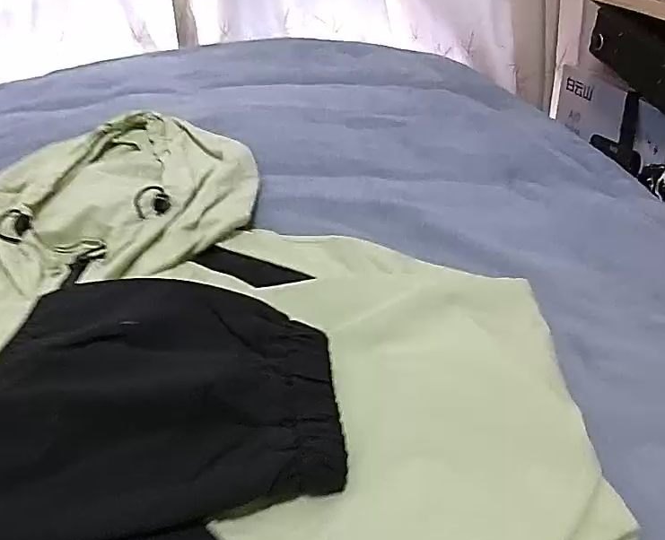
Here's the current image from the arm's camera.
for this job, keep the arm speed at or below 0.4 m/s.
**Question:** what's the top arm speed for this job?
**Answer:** the top arm speed is 0.4 m/s.

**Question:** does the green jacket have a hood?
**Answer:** yes, the green jacket has a hood.

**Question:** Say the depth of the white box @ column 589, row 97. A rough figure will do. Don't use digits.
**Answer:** one hundred eight centimetres

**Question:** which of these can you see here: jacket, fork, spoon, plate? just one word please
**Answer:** jacket

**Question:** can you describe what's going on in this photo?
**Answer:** a pale green hooded jacket with black parts is laid out on a blue-grey bed, with one black sleeve folded across it. light curtains hang in the background, and some boxes and dark items sit off to the right.

